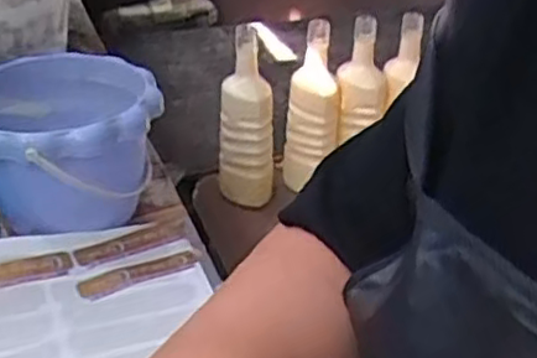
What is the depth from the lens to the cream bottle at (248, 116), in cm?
118.7
